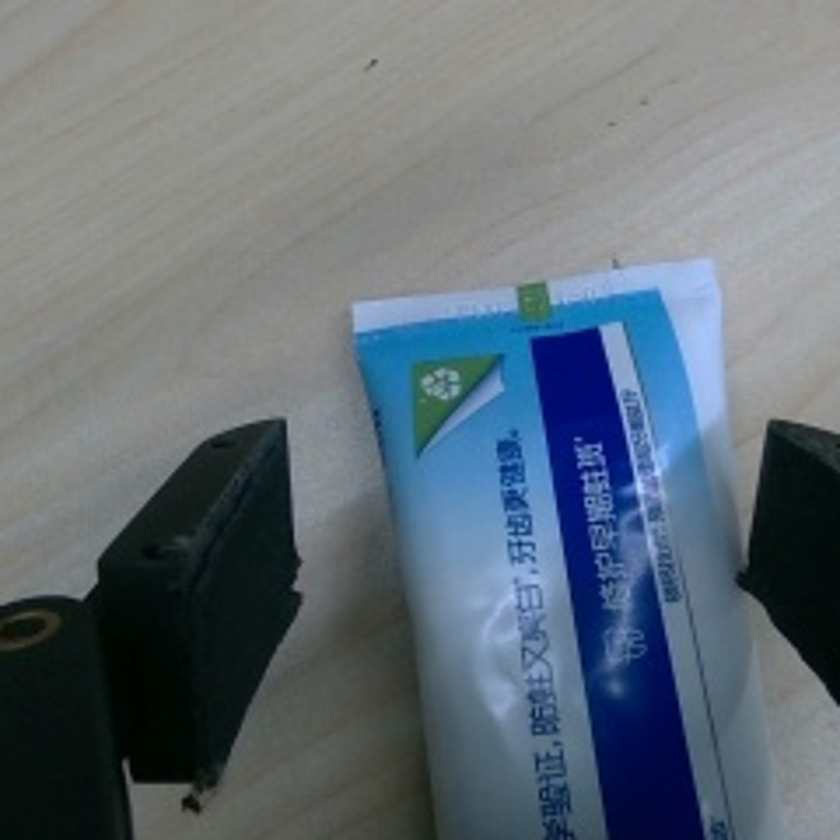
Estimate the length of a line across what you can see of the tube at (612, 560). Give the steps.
Physical span ~ 4.2 cm
Opposite edges: (407, 582), (738, 548)
Apparent span = sqrt((738 - 407)**2 + (582 - 548)**2) = 333 px
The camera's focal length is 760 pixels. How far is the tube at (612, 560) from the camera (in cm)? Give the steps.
Distance from the camera = focal length * physical span / apparent span = 760 * 4.2 / 333 = 9.6 cm
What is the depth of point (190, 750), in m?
0.069
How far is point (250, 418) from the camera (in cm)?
12.8
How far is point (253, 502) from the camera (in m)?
0.082
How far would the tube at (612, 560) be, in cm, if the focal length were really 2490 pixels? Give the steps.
Distance from the camera = focal length * physical span / apparent span = 2490 * 4.2 / 333 = 31.4 cm
